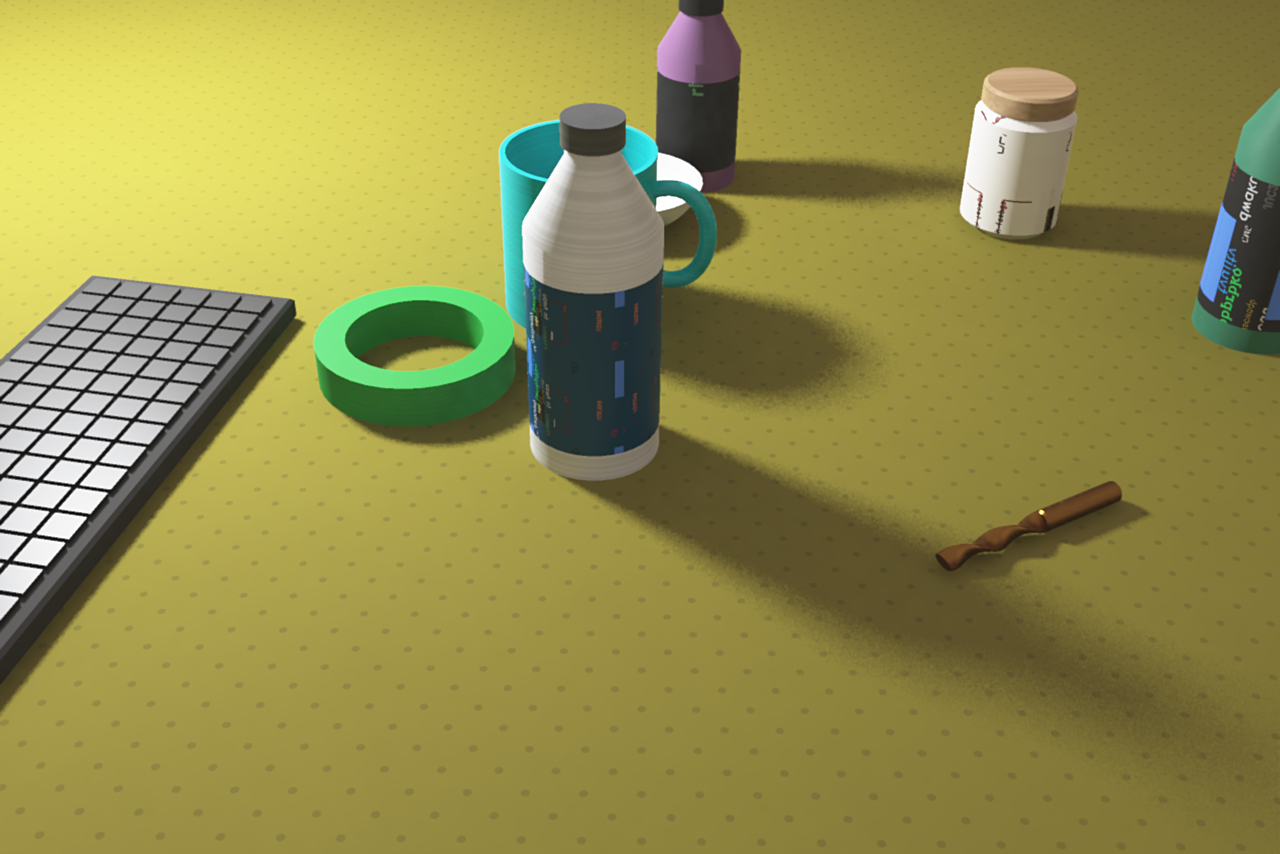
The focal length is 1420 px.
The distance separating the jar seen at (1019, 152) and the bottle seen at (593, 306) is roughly 37.3 cm.
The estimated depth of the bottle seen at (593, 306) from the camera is 65.8 cm.
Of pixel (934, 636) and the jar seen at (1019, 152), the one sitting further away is the jar seen at (1019, 152).
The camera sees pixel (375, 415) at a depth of 75.1 cm.
